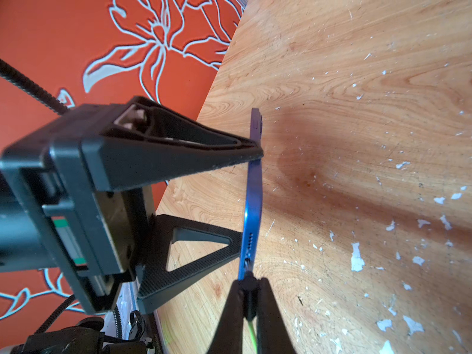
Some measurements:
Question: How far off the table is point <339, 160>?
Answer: Its height is 0.0 centimetres.

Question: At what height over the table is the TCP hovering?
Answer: The drop is 9.4 centimetres.

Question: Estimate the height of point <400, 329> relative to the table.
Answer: It's 0.0 centimetres up.

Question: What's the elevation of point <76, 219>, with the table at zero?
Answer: It's 16.6 centimetres up.

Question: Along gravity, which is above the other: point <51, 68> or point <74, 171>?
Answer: Point <51, 68> is higher.

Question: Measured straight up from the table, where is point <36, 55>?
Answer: It's 32.2 centimetres up.

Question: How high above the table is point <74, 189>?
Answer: It's 17.1 centimetres up.

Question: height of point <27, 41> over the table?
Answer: It's 34.0 centimetres up.

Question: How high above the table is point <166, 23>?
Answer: Its height is 15.4 centimetres.

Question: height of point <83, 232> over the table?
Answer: It's 16.2 centimetres up.

